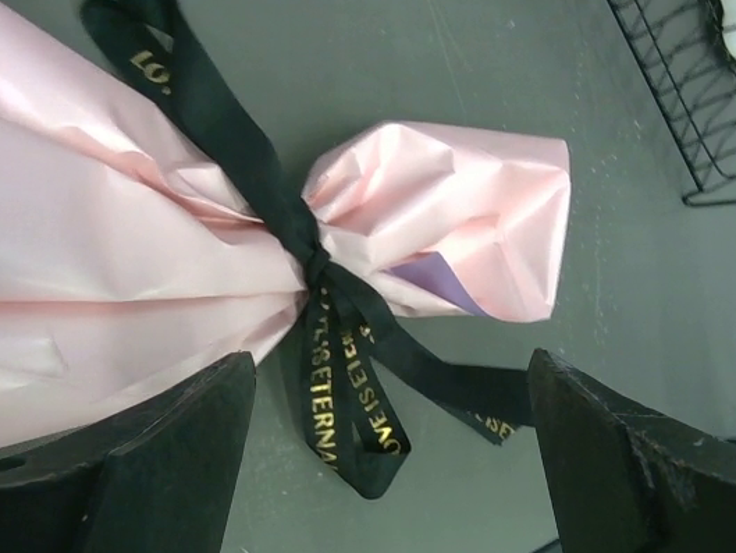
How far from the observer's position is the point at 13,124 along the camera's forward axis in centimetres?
16.9

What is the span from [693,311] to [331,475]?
1.312ft

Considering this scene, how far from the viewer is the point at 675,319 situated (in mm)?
485

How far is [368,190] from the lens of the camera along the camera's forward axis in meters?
0.264

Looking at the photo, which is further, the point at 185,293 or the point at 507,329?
the point at 507,329

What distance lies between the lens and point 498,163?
0.280 meters

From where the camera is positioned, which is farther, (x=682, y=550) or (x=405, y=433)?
(x=405, y=433)

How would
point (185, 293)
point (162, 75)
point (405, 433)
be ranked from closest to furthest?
point (185, 293), point (162, 75), point (405, 433)

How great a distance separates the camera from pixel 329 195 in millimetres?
258

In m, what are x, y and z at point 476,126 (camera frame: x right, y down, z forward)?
(0.073, -0.100, 0.365)

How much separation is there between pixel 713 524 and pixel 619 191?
0.437 m

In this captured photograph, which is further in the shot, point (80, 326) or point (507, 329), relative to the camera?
point (507, 329)

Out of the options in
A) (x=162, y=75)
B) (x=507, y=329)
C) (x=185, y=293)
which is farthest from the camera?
(x=507, y=329)

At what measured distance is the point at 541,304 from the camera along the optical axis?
31.8 centimetres

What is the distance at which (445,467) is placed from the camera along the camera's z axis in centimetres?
33.3

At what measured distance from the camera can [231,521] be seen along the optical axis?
26.2 centimetres

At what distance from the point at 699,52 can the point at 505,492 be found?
1.530ft

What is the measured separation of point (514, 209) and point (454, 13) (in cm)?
14.6

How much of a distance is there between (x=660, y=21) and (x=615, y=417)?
0.528m

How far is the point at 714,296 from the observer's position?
0.527 m

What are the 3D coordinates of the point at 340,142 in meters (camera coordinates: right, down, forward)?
(-0.015, -0.075, 0.308)

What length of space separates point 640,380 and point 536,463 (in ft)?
0.466

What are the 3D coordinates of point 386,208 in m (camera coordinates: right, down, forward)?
(0.009, -0.032, 0.260)
